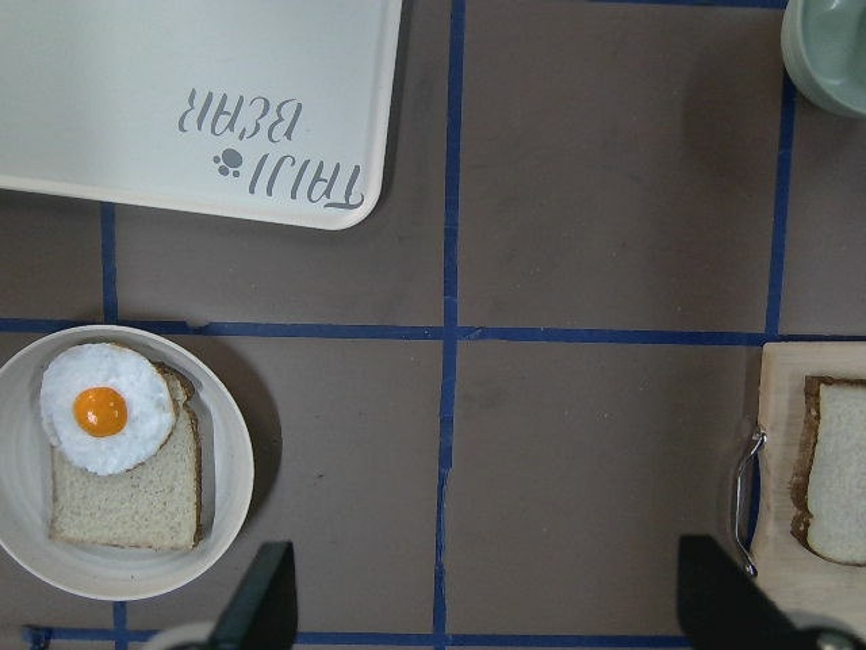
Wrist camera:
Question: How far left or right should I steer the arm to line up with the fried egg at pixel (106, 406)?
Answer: 23.8 cm left

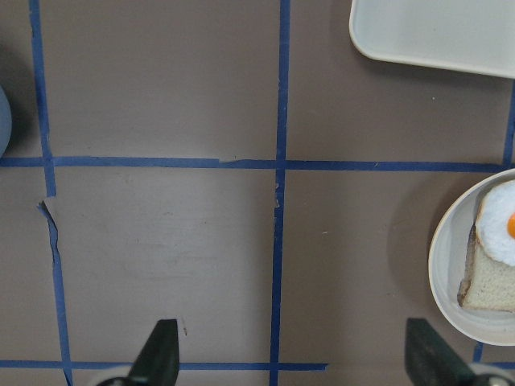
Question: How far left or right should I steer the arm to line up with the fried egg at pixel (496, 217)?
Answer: 22.6 cm right

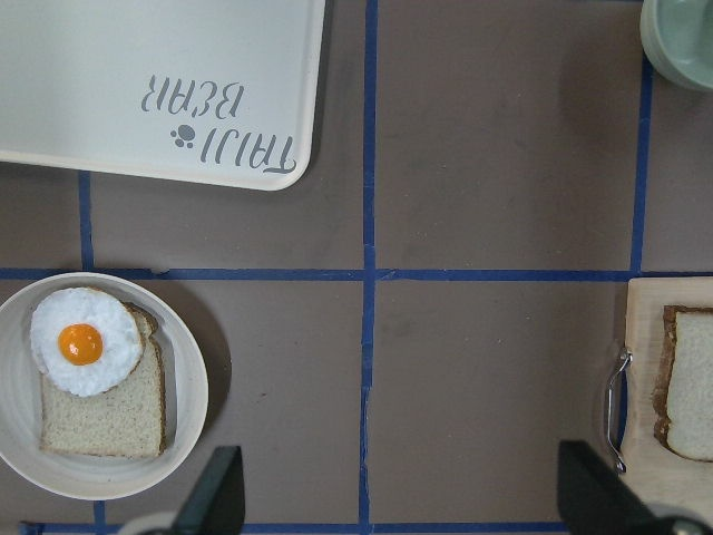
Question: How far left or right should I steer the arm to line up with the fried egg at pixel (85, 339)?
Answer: 23.8 cm left

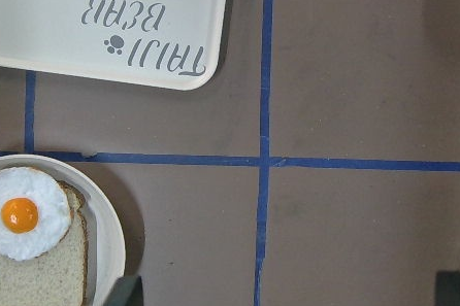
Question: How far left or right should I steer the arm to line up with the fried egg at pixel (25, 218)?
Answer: 23.3 cm left

